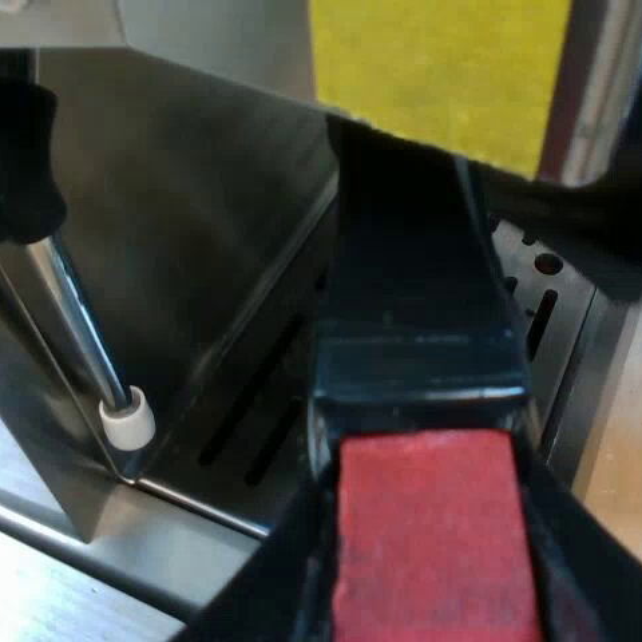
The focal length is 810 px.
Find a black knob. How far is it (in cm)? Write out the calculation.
Location: (2, 154)
Edges: (10, 79), (10, 241)
Size in the image = 241 - 79 = 162 px
Physical size: about 2.9 cm
Depth = focal length * physical size / size in the image = 810 * 2.9 / 162 = 14.5 cm
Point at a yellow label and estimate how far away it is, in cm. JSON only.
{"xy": [443, 67], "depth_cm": 8.1}
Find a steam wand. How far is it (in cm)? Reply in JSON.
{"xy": [88, 348], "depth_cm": 19.4}
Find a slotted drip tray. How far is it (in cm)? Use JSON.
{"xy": [262, 428], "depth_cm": 25.7}
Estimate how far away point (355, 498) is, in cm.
8.3
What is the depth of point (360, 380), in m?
0.088
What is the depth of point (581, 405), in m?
0.273
